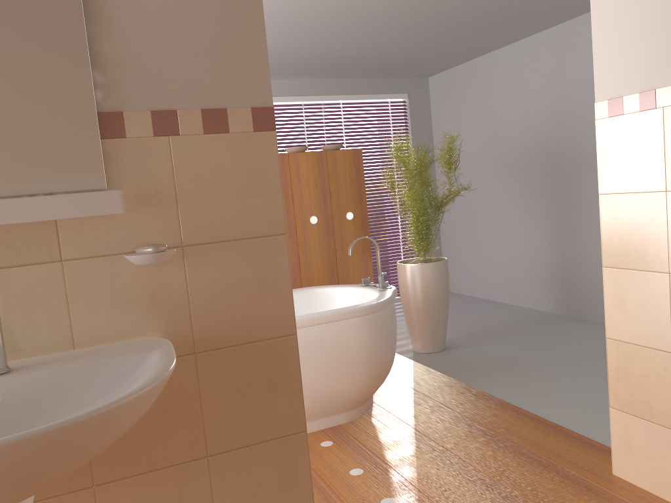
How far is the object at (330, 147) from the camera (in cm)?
423.9
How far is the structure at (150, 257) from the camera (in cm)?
134.2
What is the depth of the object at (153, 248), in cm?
134.2
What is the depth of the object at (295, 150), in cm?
413.4
